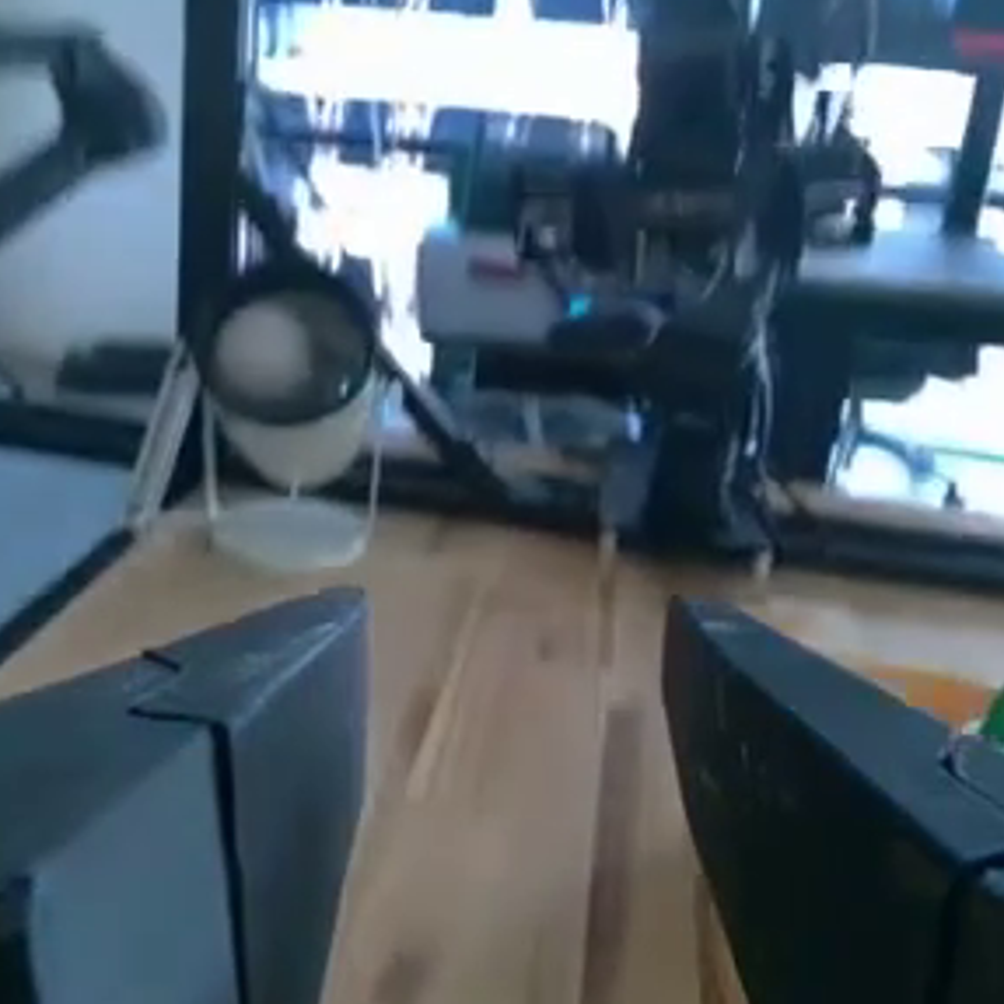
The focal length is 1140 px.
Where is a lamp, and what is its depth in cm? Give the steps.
Position in the image: (281, 348)
Opposite edges: (274, 260), (309, 570)
Apparent span = sqrt((309 - 274)^2 + (570 - 260)^2) = 312 px
Real span: about 19.8 cm
Depth = focal length * real span / apparent span = 1140 * 19.8 / 312 = 72.3 cm
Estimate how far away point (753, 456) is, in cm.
80.7
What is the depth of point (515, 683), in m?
0.621
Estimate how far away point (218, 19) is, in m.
0.752
